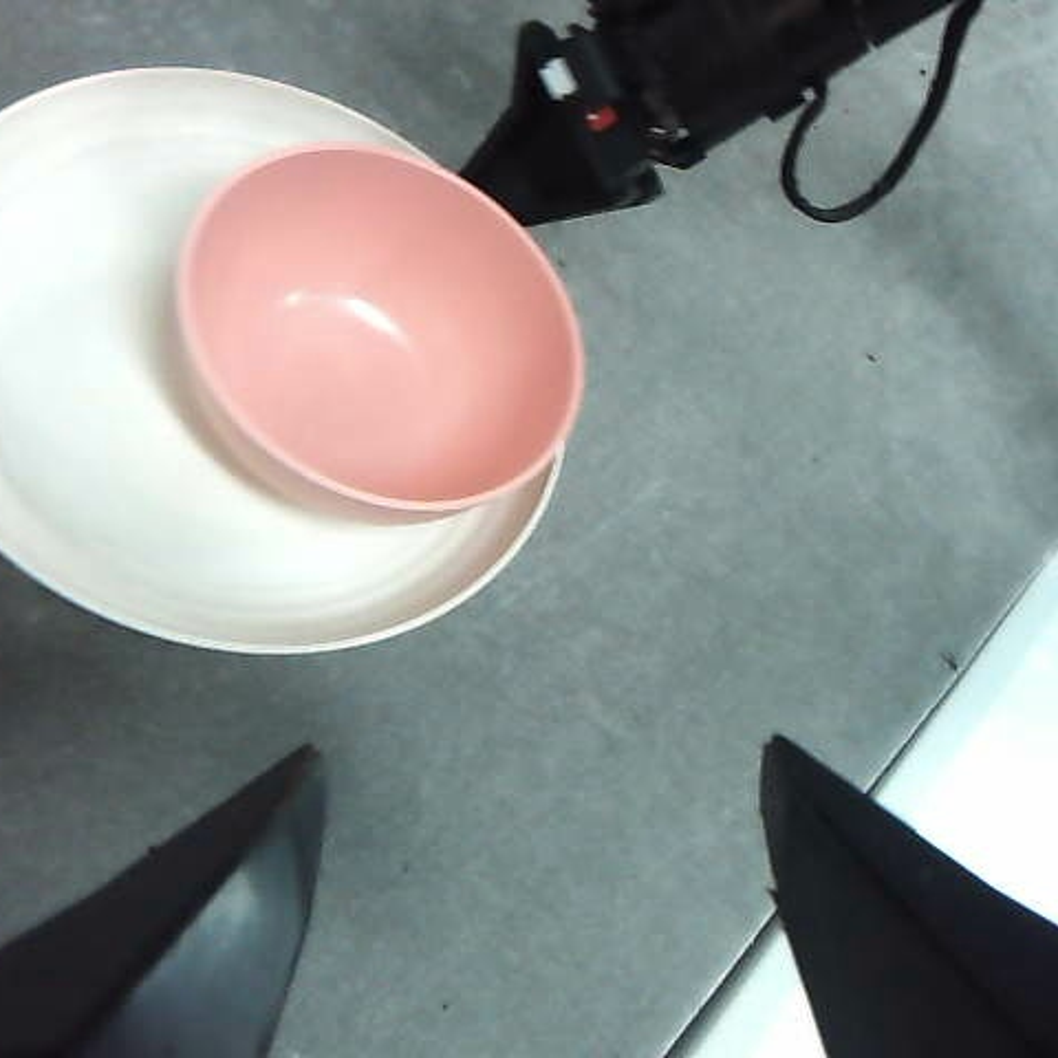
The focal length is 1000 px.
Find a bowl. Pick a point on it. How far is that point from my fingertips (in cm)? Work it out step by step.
Where the fingertips would meet: pixel (555, 770), depth ~ 12.3 cm
Bowl: pixel (380, 331), depth ~ 35.6 cm
Forward = object depth - fingertip depth = 35.6 - 12.3 = 23.3 cm
Right of the fingertips ~ -6.1 cm
Down from the fingertips ~ -10.0 cm
Distance = sqrt(forward**2 + right**2 + down**2) = sqrt(23.3**2 + (-6.1)**2 + (-10.0)**2) = 26.1 cm
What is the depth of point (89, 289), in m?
0.31
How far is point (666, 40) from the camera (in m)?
0.33
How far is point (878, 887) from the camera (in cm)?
8.6
